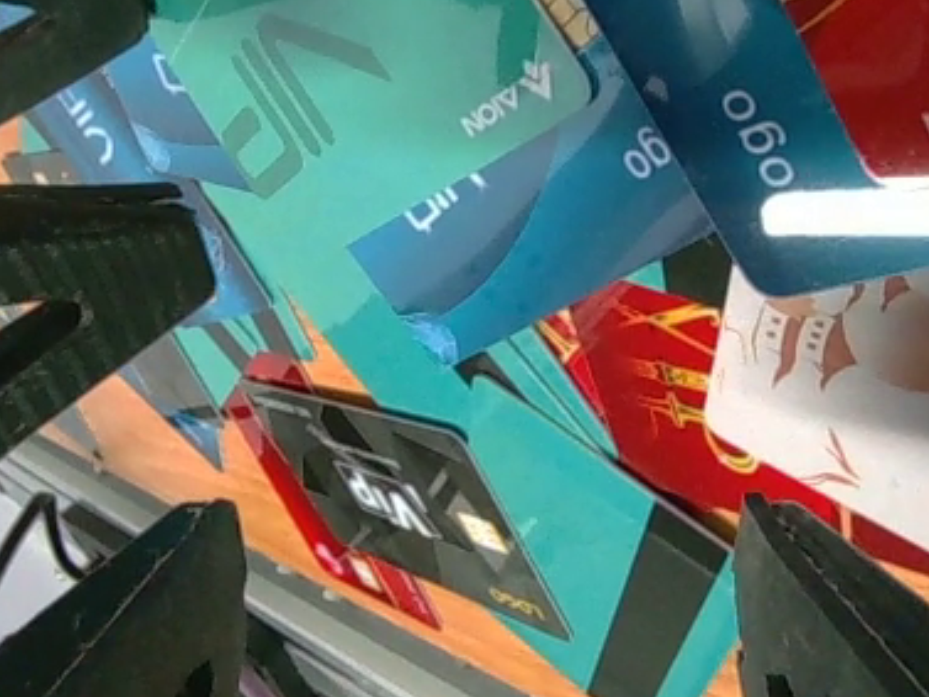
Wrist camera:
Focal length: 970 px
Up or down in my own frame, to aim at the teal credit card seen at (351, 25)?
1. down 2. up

2.

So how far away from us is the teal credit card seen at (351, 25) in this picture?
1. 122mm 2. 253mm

1.

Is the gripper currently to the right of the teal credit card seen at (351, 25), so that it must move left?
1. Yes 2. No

1.

